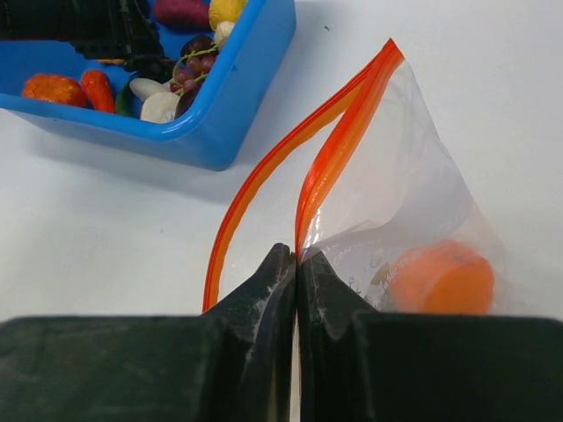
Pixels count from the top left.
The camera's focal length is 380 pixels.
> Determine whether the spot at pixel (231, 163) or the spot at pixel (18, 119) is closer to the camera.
the spot at pixel (231, 163)
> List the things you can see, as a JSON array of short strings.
["pale table", "blue bin", "fruit- and vegetable-like items", "clear plastic bag with orange edge", "orange object in the bag", "black gripper fingers", "black device over the bin"]
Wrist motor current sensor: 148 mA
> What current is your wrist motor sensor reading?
The wrist motor current sensor reads 148 mA.
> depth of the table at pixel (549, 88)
38.4 cm
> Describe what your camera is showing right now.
Your black gripper is at a clear plastic bag with an orange edge and an orange object inside, on a pale table, with a blue bin of fruit- and vegetable-like items at the top left and a black gripper-like device reaching into it.
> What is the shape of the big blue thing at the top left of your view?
Rectangular with rounded corners
